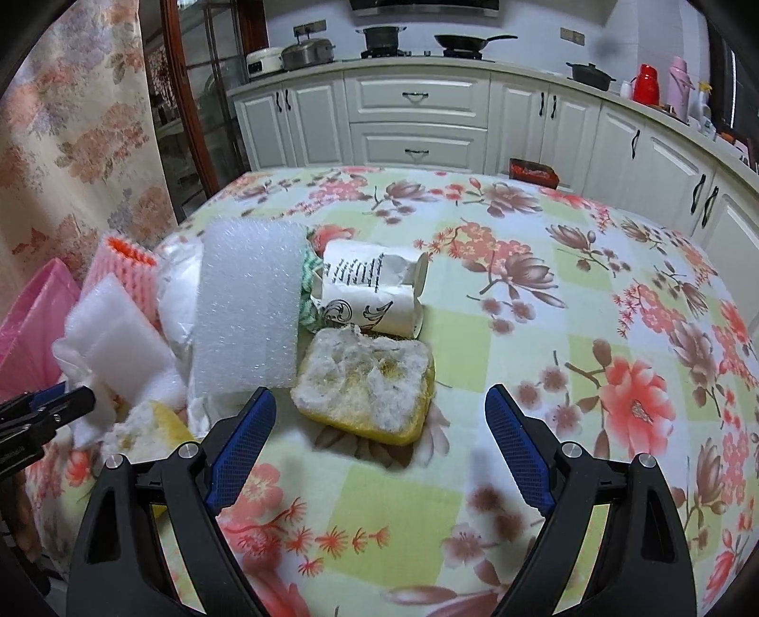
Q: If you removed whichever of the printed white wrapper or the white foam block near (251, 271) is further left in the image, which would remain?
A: the printed white wrapper
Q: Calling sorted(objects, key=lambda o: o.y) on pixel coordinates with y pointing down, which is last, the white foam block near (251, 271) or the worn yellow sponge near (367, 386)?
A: the worn yellow sponge
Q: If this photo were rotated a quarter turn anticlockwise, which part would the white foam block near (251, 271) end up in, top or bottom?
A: bottom
